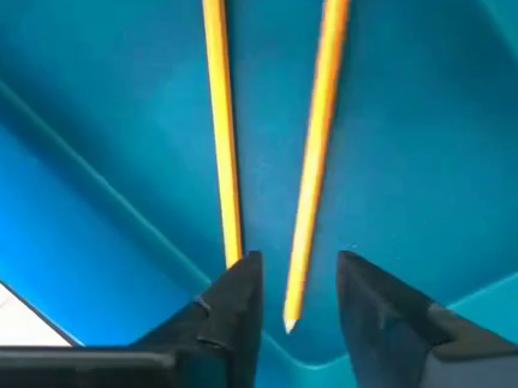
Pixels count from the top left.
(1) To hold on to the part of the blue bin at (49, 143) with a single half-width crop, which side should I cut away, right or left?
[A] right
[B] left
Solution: [A]
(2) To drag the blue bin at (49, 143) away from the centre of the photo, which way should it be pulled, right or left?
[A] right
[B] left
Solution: [B]
